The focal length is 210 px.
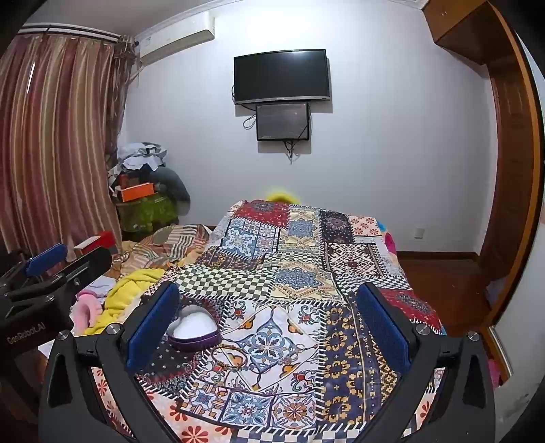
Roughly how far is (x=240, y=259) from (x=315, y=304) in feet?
1.269

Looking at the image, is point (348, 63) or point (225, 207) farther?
point (225, 207)

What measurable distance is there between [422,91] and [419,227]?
1.179 meters

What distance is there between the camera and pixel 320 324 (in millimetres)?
364

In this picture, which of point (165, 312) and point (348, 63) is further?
point (348, 63)

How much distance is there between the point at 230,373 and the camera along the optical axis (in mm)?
278

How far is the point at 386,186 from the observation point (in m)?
1.453

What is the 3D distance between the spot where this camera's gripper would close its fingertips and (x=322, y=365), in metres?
0.243

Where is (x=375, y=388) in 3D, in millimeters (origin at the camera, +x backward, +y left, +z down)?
(-181, -141, 210)

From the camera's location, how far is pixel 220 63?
4.518ft

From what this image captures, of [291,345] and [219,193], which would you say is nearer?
[291,345]

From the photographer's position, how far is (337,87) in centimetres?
127.3

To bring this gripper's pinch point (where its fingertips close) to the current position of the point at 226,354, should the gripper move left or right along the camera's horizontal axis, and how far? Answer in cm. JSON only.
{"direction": "left", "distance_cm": 6.9}

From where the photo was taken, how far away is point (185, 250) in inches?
43.18

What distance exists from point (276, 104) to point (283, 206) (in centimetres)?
87.5

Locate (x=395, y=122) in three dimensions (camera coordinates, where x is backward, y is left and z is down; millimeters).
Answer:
(-1252, -1001, -793)

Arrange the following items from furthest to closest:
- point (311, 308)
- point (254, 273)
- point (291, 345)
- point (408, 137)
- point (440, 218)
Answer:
point (440, 218)
point (408, 137)
point (254, 273)
point (311, 308)
point (291, 345)

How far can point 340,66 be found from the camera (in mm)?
1198

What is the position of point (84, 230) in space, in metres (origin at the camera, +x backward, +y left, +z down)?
(-1.344, 1.591, 0.049)

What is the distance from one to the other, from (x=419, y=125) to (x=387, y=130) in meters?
0.313

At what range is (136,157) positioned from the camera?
1493 millimetres

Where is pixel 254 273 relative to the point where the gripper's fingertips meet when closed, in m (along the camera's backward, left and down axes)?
(-0.409, 0.030, 0.087)

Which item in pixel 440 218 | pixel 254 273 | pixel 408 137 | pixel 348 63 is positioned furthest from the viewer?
pixel 440 218

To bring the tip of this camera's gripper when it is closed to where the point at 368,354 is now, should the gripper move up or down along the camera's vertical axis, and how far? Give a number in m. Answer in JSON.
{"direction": "down", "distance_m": 0.156}

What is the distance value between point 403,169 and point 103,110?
2768mm

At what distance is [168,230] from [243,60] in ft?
4.657

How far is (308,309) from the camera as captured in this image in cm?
39.5
